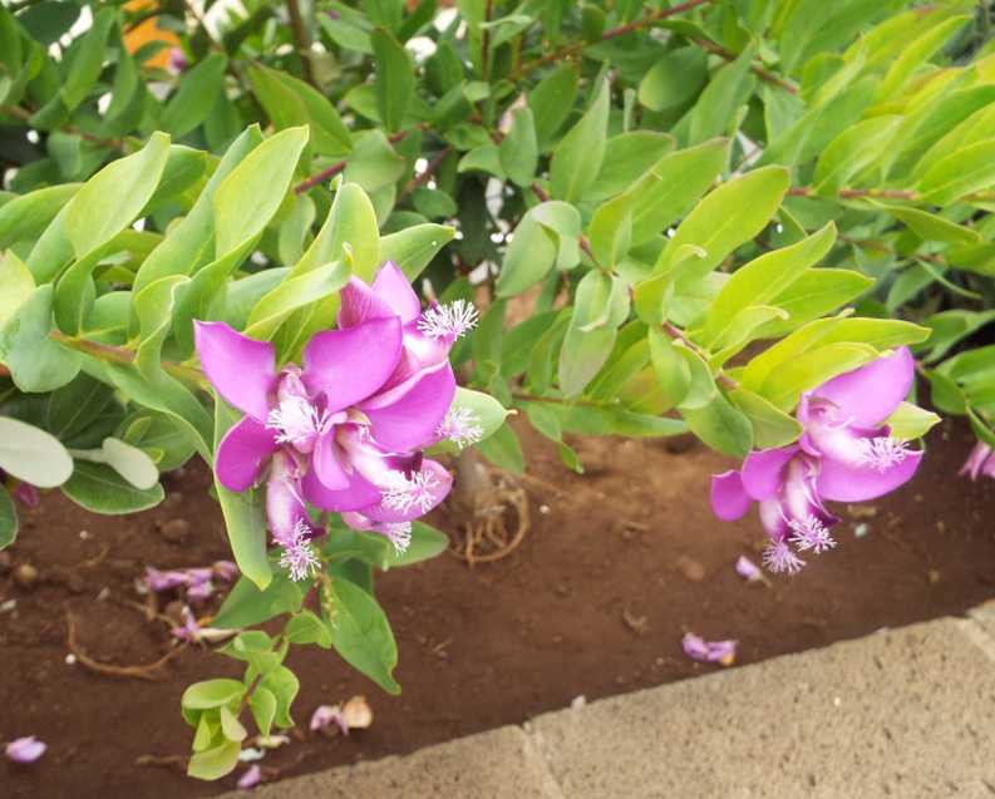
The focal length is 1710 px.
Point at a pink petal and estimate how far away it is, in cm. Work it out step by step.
Location: (863, 479)
Opposite edges: (817, 487), (915, 470)
Size in pixels = √((915 − 817)² + (487 − 470)²) = 99 px
Actual size ≈ 2.2 cm
Depth = focal length × actual size / size in pixels = 1710 × 2.2 / 99 = 38.0 cm
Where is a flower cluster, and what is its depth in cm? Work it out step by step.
Location: (341, 415)
Opposite edges: (266, 511), (459, 302)
Size in pixels = √((459 − 266)² + (511 − 302)²) = 284 px
Actual size ≈ 5.0 cm
Depth = focal length × actual size / size in pixels = 1710 × 5.0 / 284 = 30.1 cm
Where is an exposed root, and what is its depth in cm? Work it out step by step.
Location: (111, 667)
Opposite edges: (65, 644), (163, 675)
Size in pixels = √((163 − 65)² + (675 − 644)²) = 103 px
Actual size ≈ 4.0 cm
Depth = focal length × actual size / size in pixels = 1710 × 4.0 / 103 = 66.4 cm
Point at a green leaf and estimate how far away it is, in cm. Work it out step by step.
Location: (244, 514)
Opposite edges: (218, 399), (261, 590)
Size in pixels = √((261 − 218)² + (590 − 399)²) = 196 px
Actual size ≈ 3.5 cm
Depth = focal length × actual size / size in pixels = 1710 × 3.5 / 196 = 30.5 cm
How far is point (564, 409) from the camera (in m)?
0.485
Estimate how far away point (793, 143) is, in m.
0.467
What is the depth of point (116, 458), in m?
0.386
